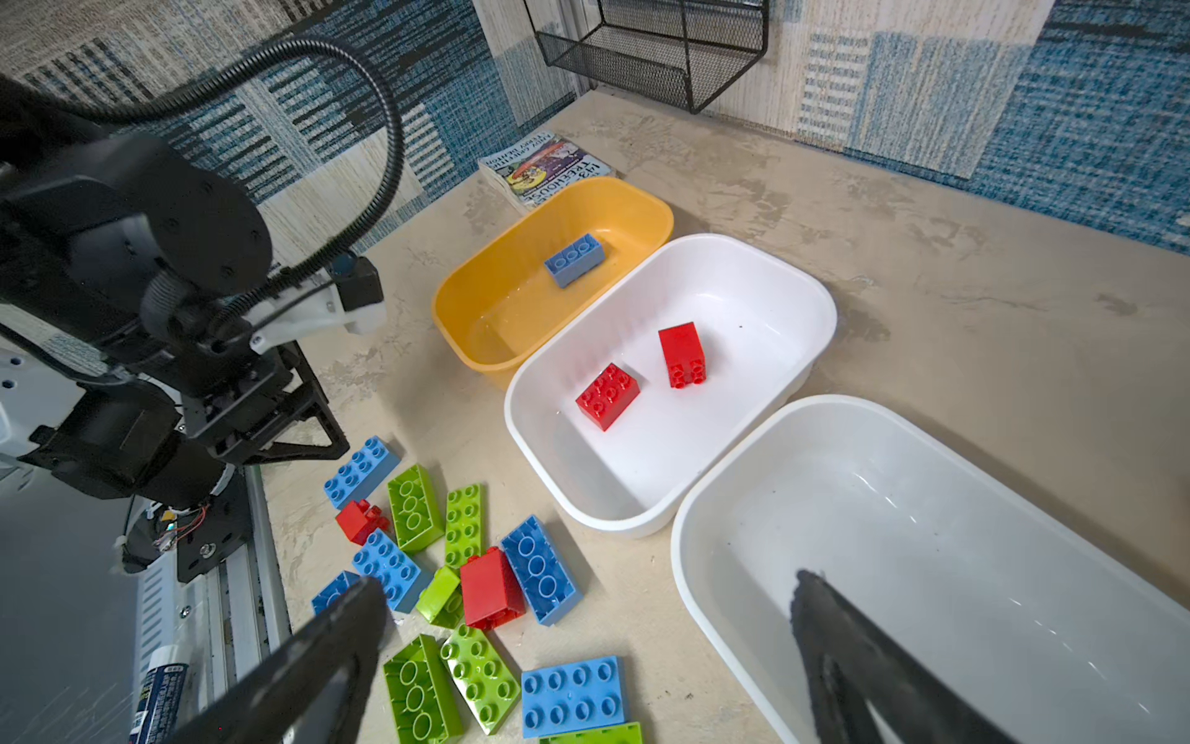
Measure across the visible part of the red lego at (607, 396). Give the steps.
Real size: about 4.9 cm
Endpoints: (588, 417), (628, 374)
Size in pixels = sqrt((628 - 588)^2 + (417 - 374)^2) = 59 px
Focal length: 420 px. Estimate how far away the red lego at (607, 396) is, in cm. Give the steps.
Distance from the camera = focal length * real size / size in pixels = 420 * 4.9 / 59 = 34.9 cm
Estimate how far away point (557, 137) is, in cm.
64.8
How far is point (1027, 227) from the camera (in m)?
0.367
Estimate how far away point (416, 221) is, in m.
0.667
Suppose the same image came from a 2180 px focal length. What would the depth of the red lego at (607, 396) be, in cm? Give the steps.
Distance from the camera = focal length * real size / size in pixels = 2180 * 4.9 / 59 = 181.1 cm
